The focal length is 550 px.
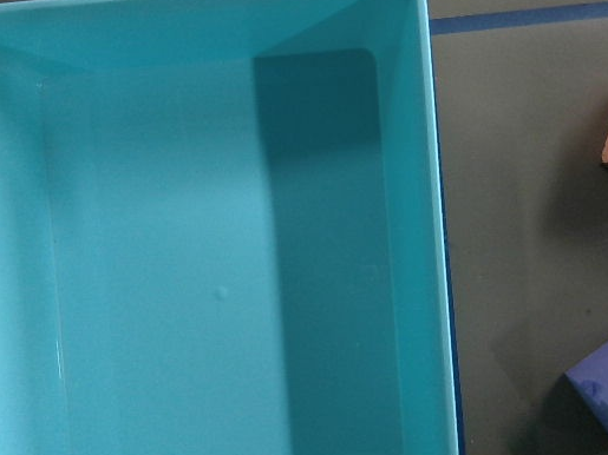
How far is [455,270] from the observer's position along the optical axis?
0.356 m

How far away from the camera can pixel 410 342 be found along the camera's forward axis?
12.83 inches

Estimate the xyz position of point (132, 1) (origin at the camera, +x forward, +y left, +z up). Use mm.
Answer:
(253, 81, 107)

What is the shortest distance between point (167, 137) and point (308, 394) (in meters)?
0.191

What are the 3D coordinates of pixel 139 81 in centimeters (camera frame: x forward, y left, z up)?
(35.0, 10.6, 9.5)

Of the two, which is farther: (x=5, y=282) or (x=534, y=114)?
(x=534, y=114)

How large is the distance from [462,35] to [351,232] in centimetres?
14.3

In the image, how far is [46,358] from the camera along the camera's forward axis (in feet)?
1.150

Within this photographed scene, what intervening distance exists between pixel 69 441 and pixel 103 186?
0.565ft

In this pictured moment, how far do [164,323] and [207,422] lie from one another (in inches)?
2.80

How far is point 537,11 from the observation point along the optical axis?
1.134ft

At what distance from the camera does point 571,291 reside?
0.356m

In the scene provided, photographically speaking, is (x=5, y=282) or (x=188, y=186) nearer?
(x=5, y=282)

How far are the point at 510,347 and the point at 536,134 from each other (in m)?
0.136

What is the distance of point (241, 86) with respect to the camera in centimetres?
35.0

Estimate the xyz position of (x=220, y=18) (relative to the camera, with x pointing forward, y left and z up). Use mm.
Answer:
(281, 44, 109)

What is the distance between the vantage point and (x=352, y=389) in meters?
0.360

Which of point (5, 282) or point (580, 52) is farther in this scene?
point (580, 52)

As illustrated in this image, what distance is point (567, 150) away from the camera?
350 millimetres

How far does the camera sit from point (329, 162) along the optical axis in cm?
35.2

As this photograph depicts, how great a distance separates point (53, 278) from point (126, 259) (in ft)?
0.165
